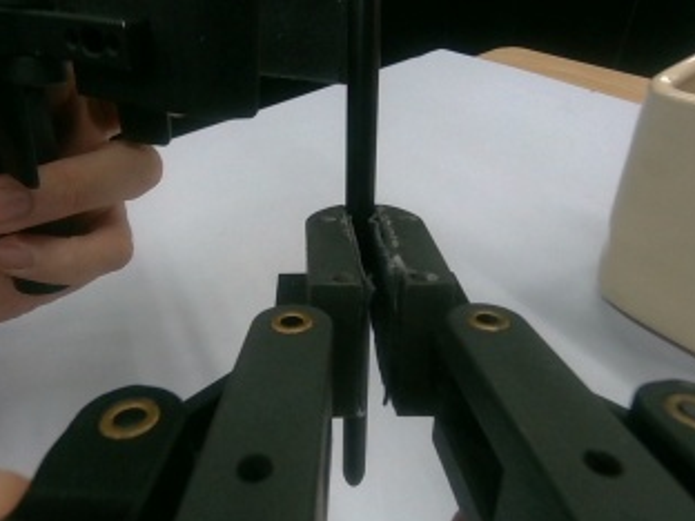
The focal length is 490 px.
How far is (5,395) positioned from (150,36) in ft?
0.769

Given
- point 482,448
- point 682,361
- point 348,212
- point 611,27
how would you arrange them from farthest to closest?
point 611,27
point 682,361
point 348,212
point 482,448

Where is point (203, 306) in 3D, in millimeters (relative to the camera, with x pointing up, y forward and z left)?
(-26, 276, 83)

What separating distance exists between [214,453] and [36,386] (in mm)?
247

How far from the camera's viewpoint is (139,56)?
0.293 ft

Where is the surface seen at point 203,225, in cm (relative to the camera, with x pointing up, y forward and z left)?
(2.5, 34.1, 10.3)

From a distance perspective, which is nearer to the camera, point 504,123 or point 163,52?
point 163,52

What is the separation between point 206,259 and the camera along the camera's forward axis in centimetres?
31.0

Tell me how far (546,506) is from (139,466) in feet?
0.140

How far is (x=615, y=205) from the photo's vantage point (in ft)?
0.695

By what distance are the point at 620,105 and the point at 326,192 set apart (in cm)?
26.0

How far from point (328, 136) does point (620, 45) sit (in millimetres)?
1198

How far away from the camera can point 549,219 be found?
0.996 ft

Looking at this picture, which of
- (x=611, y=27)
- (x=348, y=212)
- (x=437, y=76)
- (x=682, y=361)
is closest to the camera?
(x=348, y=212)

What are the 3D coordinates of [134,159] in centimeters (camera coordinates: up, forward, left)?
(3.4, 15.7, 7.0)

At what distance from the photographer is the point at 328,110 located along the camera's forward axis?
473 mm

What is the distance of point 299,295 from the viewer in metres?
0.092

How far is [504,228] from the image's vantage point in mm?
302

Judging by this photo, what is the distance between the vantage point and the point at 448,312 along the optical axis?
0.080 metres

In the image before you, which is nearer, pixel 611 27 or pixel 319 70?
pixel 319 70

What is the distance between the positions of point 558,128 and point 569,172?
6.9cm

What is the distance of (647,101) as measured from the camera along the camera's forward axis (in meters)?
0.184
